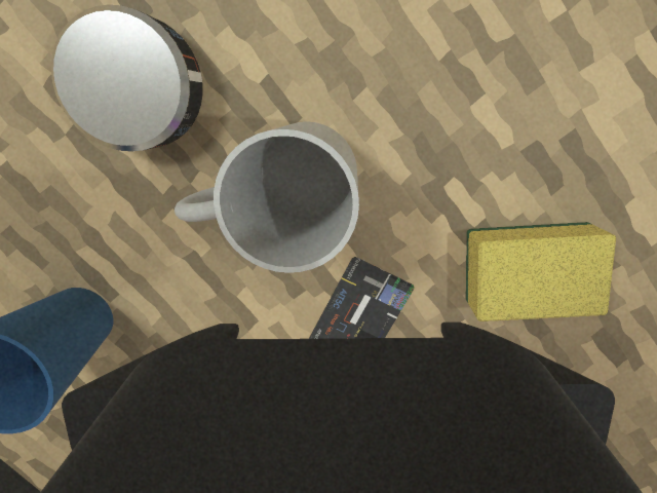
Depth reading at the mug seen at (283, 197)? From the look of it, the mug seen at (283, 197) is 32.8cm from the camera.
Next, the distance between the cup seen at (8, 374) and the sponge seen at (539, 271). In the real scene, the cup seen at (8, 374) and the sponge seen at (539, 271) are separated by 37.1cm, point to point.
the depth at the cup seen at (8, 374)? From the look of it, the cup seen at (8, 374) is 32.3cm from the camera.
Please give distance of the card seen at (362, 303) from the can seen at (126, 78). In the real scene, the card seen at (362, 303) and the can seen at (126, 78) are separated by 22.1cm, point to point.
Give me the depth of the sponge seen at (539, 271). Relative to the camera, the sponge seen at (539, 271) sits at a depth of 30.0cm.
